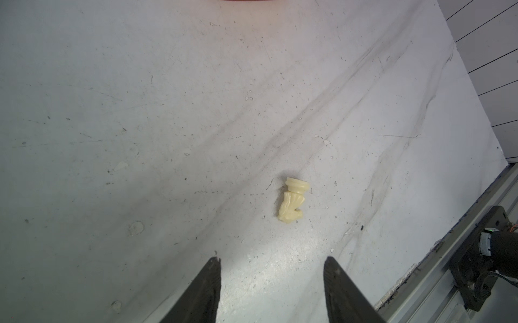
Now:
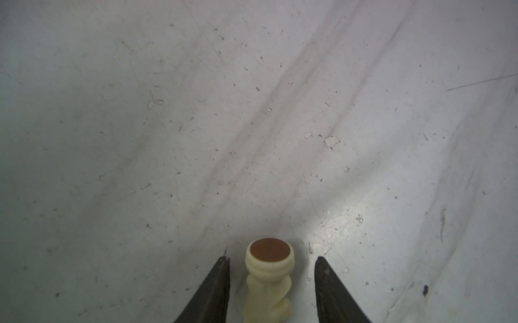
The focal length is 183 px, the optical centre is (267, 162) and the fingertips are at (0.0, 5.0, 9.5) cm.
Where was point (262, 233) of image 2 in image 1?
[290, 176]
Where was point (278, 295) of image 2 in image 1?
[298, 202]
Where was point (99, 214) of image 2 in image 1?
[213, 144]
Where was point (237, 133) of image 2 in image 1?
[284, 124]
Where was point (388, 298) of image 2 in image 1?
[344, 226]
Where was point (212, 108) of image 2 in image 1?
[274, 109]
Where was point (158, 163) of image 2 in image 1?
[246, 127]
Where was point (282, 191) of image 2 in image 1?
[301, 159]
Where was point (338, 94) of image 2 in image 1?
[332, 121]
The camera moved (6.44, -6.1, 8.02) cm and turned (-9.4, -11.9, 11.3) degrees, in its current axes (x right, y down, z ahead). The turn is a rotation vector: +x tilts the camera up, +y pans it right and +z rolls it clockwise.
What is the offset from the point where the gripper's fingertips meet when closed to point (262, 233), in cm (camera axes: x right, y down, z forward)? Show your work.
In image 1: (290, 176)
Lens distortion: small
With the camera's turn undone = (290, 176) rotated by (9.4, 11.9, -11.3) degrees = (330, 137)
Disparity in y = 137 − 233 = -96 px
Pixels from centre = 137 − 162 = -25 px
Depth = (focal length × move down − pixels from centre × move ahead) ÷ disparity = (183 × (-6.1) − (-25) × 8.02) ÷ (-96) = (-1116.3 − (-200.5)) ÷ (-96) = -915.8 ÷ (-96) = 9.5 cm
Right of the camera ≈ -0.3 cm
Down from the camera ≈ 3.5 cm
From the fingertips = (right, down, depth) − fingertips = (-0.3, 3.5, 9.5) − (0.0, 5.0, 9.5) = (-0.3, -1.5, 0.0) cm
Between the fingers? maybe
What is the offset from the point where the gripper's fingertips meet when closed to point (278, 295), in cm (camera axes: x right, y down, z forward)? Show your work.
In image 1: (298, 202)
Lens distortion: small
With the camera's turn undone = (298, 202) rotated by (9.4, 11.9, -11.3) degrees = (343, 162)
Disparity in y = 162 − 295 = -133 px
Pixels from centre = 162 − 162 = 0 px
Depth = (focal length × move down − pixels from centre × move ahead) ÷ disparity = (183 × (-6.1) − 0 × 8.02) ÷ (-133) = (-1116.3 − 0) ÷ (-133) = -1116.3 ÷ (-133) = 8.4 cm
Right of the camera ≈ 0.5 cm
Down from the camera ≈ 5.8 cm
From the fingertips = (right, down, depth) − fingertips = (0.5, 5.8, 8.4) − (0.0, 5.0, 9.5) = (0.5, 0.8, -1.1) cm
Between the fingers? yes
